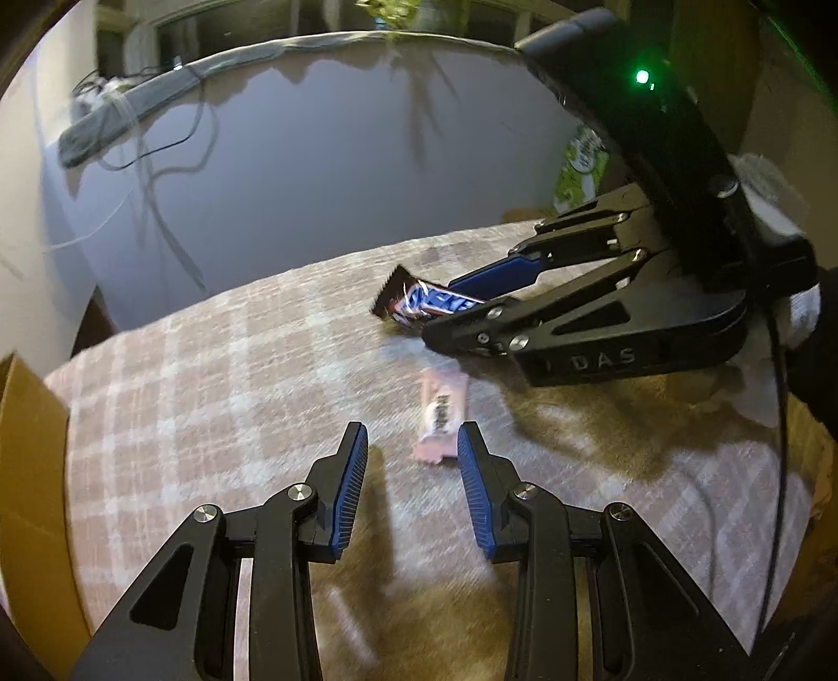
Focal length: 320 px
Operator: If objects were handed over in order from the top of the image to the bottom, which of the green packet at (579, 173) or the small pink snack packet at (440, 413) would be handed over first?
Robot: the green packet
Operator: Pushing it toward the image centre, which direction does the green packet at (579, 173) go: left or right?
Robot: left
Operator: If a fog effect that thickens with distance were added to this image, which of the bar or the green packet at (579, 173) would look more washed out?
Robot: the green packet
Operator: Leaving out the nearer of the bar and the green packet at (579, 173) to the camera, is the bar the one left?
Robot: no
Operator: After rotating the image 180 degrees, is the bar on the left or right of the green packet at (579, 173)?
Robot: right
